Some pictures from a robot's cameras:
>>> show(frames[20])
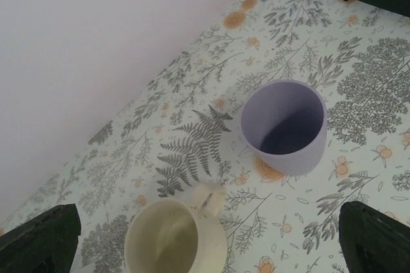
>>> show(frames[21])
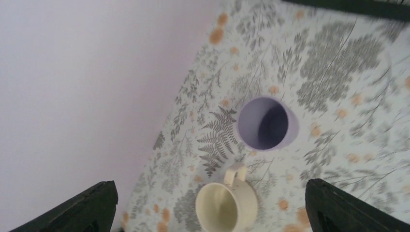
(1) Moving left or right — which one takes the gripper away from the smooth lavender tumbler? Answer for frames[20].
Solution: Left
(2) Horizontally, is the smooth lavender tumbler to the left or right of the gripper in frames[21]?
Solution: Right
